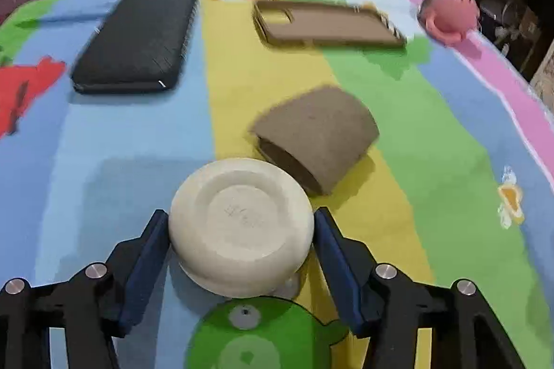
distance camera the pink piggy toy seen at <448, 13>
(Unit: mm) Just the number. 264
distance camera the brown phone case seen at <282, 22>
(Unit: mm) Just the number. 251
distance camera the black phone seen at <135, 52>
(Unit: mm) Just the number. 193
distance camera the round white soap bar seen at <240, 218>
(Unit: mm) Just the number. 106
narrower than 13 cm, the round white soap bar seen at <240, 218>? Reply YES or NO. YES
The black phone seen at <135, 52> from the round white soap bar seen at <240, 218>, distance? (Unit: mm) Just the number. 147
